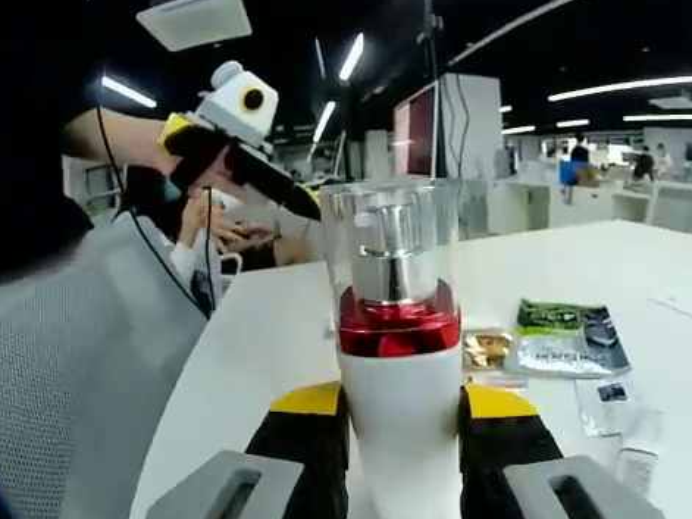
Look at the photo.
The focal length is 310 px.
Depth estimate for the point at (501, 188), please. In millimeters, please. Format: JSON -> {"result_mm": 3316}
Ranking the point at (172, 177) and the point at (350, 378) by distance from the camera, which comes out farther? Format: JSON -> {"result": "point at (172, 177)"}
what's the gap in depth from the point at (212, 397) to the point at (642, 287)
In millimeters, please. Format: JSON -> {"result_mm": 55}
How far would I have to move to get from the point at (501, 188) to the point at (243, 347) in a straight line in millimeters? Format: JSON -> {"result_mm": 3702}
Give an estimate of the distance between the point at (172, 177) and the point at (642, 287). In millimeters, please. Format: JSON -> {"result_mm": 643}
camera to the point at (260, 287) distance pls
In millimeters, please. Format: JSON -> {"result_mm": 527}
